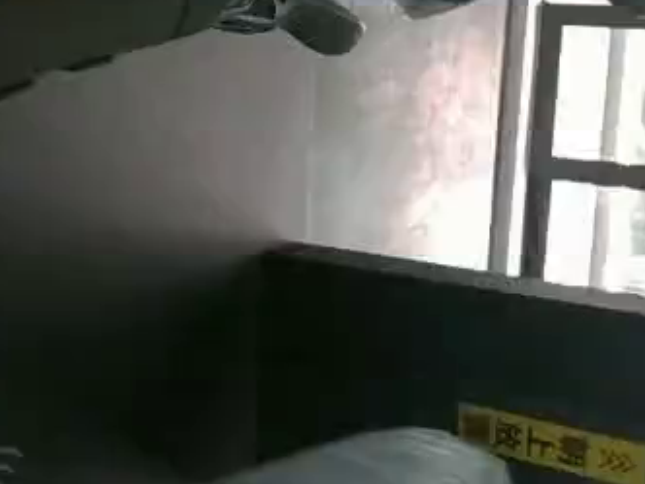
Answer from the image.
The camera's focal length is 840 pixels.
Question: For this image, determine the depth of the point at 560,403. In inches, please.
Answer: 13.4

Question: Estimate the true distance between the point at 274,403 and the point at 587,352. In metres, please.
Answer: 0.154

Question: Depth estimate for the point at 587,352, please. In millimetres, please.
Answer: 333

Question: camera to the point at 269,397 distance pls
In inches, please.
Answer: 16.2

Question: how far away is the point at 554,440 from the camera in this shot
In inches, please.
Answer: 13.5

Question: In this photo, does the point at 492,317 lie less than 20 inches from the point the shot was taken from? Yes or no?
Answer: yes

